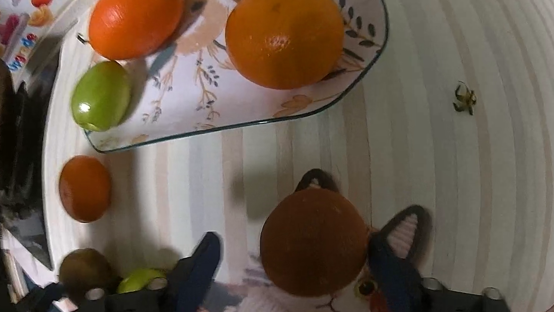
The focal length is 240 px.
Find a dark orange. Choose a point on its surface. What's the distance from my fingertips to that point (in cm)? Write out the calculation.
Where the fingertips would meet: pixel (295, 238), depth ~ 12.9 cm
Dark orange: pixel (314, 247), depth ~ 9.6 cm
Ahead = object depth - fingertip depth = 9.6 - 12.9 = -3.3 cm
Right of the fingertips ~ 0.8 cm
Down from the fingertips ~ -0.6 cm
Distance = sqrt(ahead**2 + right**2 + down**2) = sqrt((-3.3)**2 + 0.8**2 + (-0.6)**2) = 3.4 cm
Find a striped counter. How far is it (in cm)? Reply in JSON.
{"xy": [467, 181], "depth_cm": 12.7}
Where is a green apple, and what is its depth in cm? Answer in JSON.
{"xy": [102, 95], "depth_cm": 12.6}
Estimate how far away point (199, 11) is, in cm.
15.8
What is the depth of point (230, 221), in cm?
15.5
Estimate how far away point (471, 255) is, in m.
0.124
